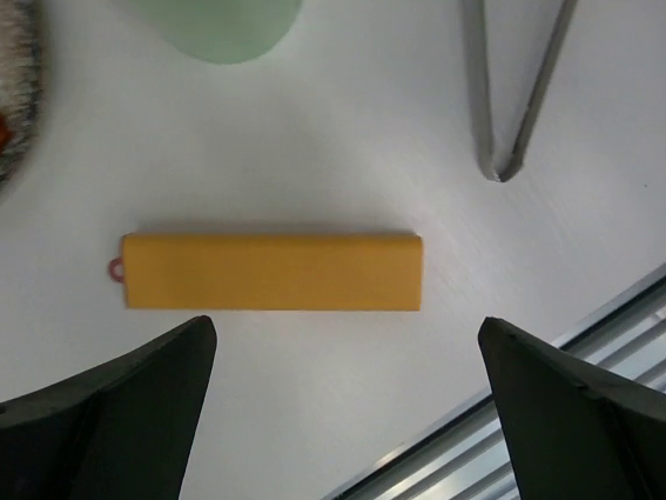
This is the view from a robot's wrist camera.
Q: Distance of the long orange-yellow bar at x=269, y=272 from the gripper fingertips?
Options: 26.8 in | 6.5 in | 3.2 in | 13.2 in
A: 6.5 in
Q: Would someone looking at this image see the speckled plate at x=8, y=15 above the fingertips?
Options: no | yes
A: yes
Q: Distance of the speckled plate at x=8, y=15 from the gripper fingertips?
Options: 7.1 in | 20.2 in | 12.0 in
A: 12.0 in
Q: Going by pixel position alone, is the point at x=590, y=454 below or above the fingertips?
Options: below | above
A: below
